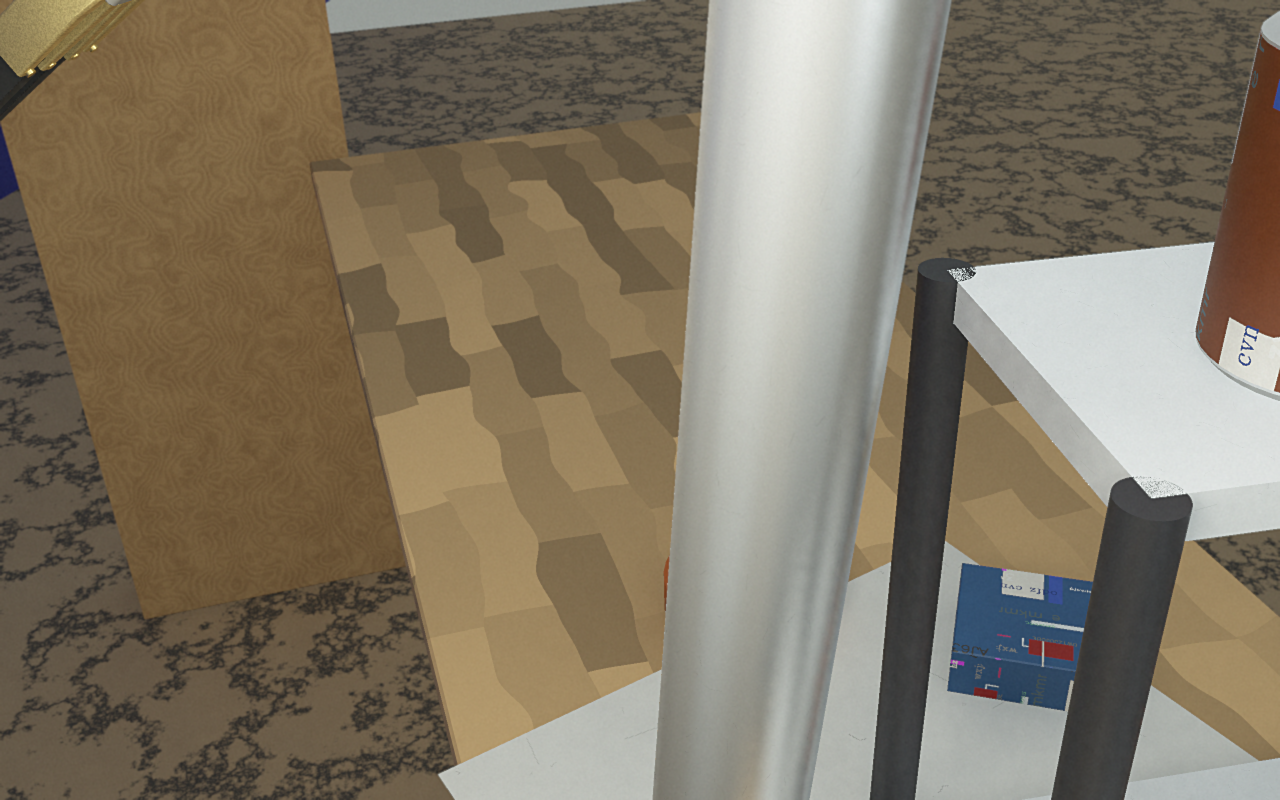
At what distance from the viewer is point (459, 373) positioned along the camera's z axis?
3.567ft

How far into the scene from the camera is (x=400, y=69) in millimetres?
4183

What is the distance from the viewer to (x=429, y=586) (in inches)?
33.31

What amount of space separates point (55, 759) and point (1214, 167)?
2.911 metres

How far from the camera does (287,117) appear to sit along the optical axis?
1.579 meters

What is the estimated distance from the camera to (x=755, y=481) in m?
0.300

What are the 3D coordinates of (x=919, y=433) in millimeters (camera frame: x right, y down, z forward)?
(112, 13, 521)

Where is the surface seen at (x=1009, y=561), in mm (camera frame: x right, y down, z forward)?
(243, 106, 852)

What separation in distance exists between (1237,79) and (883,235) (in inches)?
160.99

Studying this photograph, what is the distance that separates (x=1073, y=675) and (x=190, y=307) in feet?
4.181

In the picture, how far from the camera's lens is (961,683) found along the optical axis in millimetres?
743

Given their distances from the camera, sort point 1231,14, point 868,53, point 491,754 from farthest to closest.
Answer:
point 1231,14, point 491,754, point 868,53

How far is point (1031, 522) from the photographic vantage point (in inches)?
34.95

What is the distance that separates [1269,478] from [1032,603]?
0.412m

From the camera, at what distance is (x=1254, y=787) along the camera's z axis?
26.02 inches

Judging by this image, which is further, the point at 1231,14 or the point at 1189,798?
the point at 1231,14
